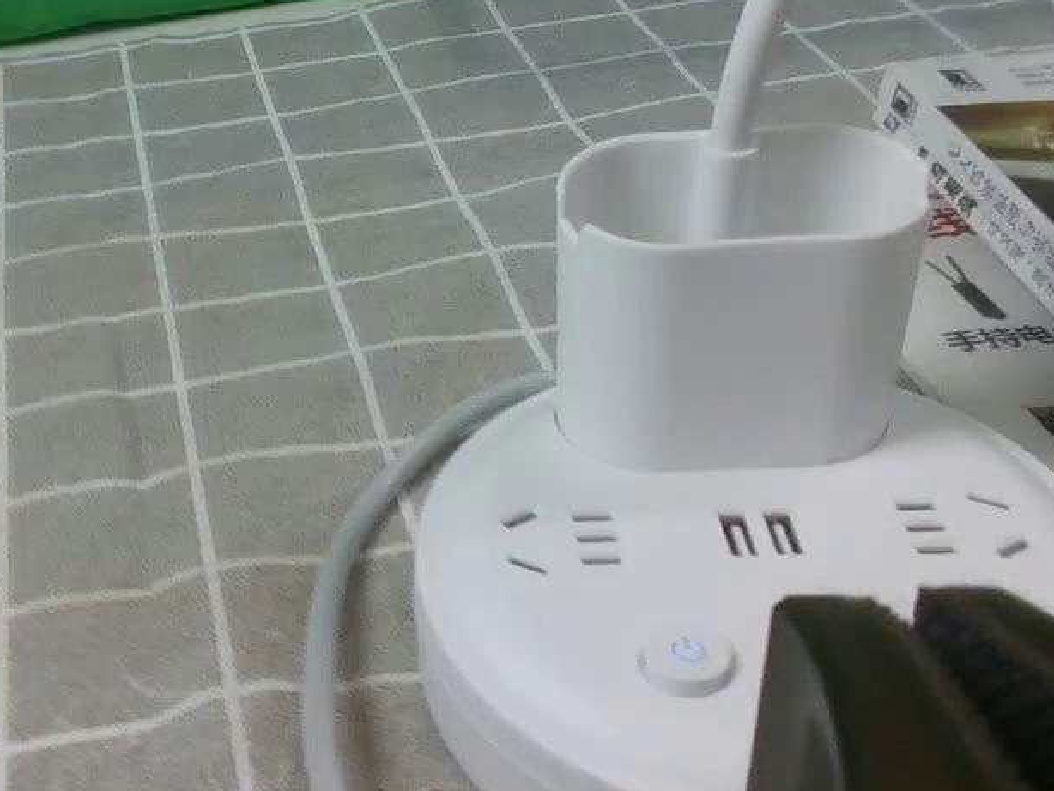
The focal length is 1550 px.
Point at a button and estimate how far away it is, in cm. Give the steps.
Pixel: (684, 652)
Endpoints: (639, 660), (733, 660)
Apparent size = 733 - 639 = 94 px
True size ≈ 1.6 cm
Depth = focal length × true size / apparent size = 1550 × 1.6 / 94 = 26.4 cm
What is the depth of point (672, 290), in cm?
29.1
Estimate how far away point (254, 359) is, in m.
0.407
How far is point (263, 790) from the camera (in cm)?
28.7
